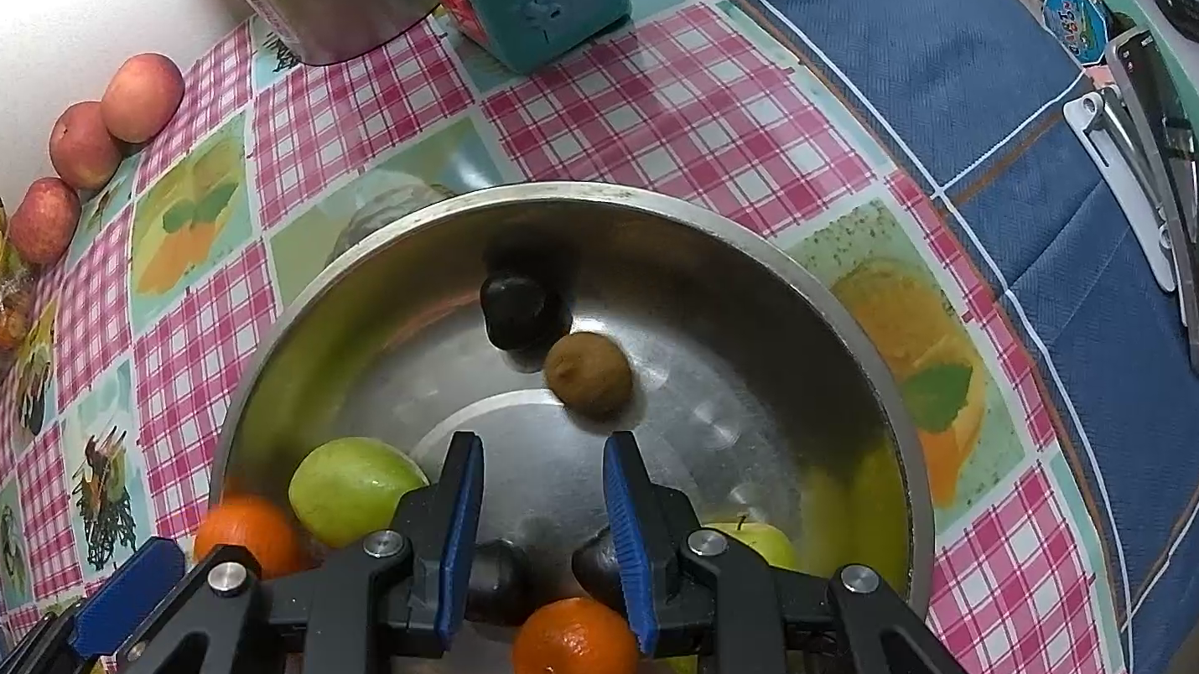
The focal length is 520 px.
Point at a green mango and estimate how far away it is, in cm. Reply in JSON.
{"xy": [355, 489], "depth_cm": 13.8}
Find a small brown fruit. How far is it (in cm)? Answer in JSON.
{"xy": [588, 373], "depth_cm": 15.3}
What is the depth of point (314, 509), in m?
0.140
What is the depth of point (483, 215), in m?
0.161
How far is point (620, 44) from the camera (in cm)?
21.0
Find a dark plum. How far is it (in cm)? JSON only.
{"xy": [513, 310], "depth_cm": 16.1}
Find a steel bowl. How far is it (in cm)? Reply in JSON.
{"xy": [765, 382], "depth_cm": 14.5}
